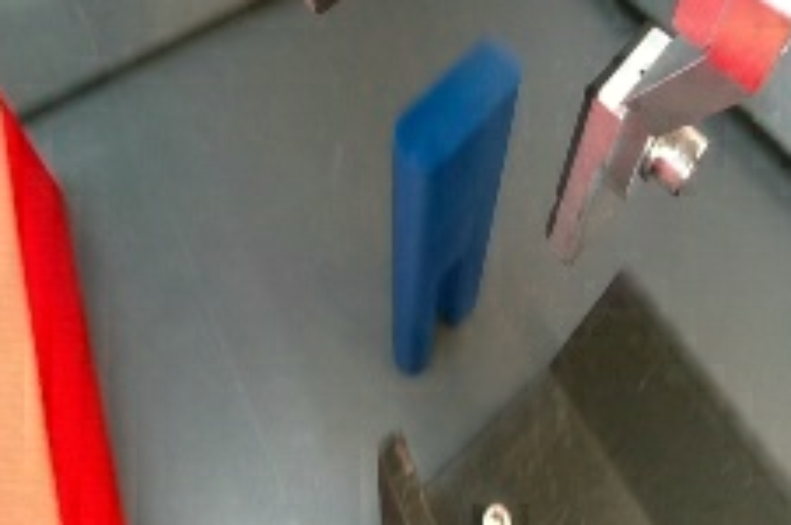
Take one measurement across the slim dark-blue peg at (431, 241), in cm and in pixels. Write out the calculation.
Real span ≈ 10.1 cm
Edges: (407, 373), (467, 53)
Span in pixels = √((467 - 407)² + (373 - 53)²) = 326 px
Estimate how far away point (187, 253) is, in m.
0.24
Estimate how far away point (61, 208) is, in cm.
23.7
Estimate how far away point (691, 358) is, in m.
0.18
